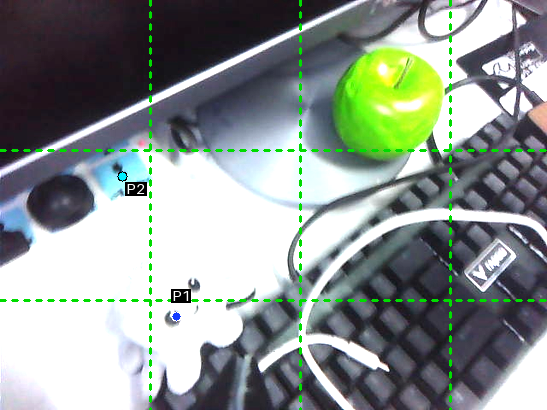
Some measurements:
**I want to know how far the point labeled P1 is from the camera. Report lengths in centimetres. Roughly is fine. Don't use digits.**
Twenty-one centimetres

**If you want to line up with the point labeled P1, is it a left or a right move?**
Left

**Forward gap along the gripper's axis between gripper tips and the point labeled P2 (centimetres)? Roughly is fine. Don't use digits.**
Nineteen centimetres

